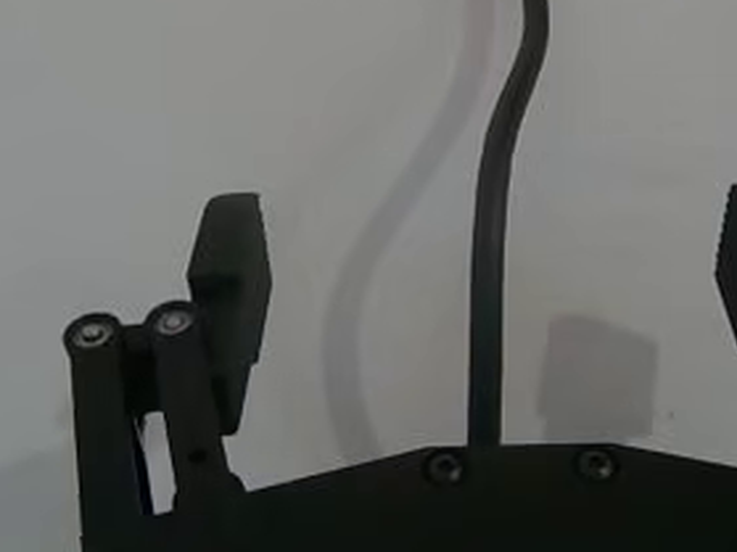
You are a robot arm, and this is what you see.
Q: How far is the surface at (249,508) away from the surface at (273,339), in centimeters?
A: Around 6.6 cm
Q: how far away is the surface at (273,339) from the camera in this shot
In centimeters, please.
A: Around 17.5 cm
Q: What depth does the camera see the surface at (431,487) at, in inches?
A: Around 4.4 in
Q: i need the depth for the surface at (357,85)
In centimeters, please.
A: Around 20.1 cm
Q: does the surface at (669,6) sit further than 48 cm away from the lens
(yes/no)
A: No
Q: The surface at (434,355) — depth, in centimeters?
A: Around 17.2 cm
